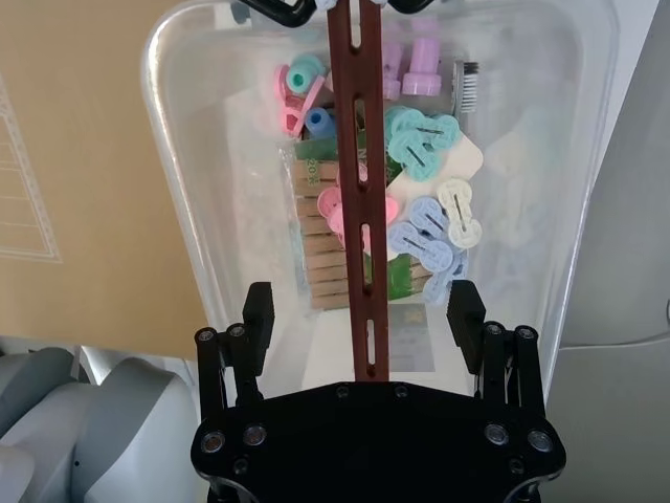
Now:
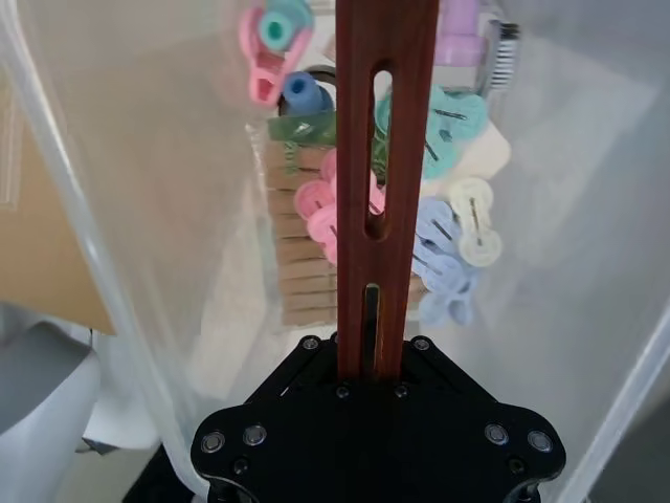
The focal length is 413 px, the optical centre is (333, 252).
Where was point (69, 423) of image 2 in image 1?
[174, 447]
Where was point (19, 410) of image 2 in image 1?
[120, 441]
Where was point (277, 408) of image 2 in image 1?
on the gripper
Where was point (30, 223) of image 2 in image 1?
[77, 268]
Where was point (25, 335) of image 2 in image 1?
[114, 372]
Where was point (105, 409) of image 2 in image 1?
hidden
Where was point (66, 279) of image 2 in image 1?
[123, 312]
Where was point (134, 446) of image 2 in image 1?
hidden
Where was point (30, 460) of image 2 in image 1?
[147, 485]
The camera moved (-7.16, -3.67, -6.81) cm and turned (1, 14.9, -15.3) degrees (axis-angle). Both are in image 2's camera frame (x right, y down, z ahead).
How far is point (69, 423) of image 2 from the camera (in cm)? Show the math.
In image 1: (174, 447)
Lens distortion: small
Without the rotation = (174, 447) rotated by (-1, -14.9, 15.3) degrees = (-27, 417)
Shift in x = -27 - 69 = -96 px
Pixels from centre = -27 - 333 = -360 px
Depth = (focal length * move right - pixels from centre * move ahead) / shift = (413 * (-7.16) - (-360) * (-6.81)) / (-96) = (-2957.08 - 2451.6) / (-96) = -5408.68 / (-96) = 56.3 cm
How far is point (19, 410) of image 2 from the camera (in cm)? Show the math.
In image 1: (120, 441)
Lens distortion: small
Without the rotation = (120, 441) rotated by (-1, -14.9, 15.3) degrees = (-101, 399)
Shift in x = -101 - 19 = -120 px
Pixels from centre = -101 - 333 = -434 px
Depth = (focal length * move right - pixels from centre * move ahead) / shift = (413 * (-7.16) - (-434) * (-6.81)) / (-120) = (-2957.08 - 2955.54) / (-120) = -5912.62 / (-120) = 49.3 cm
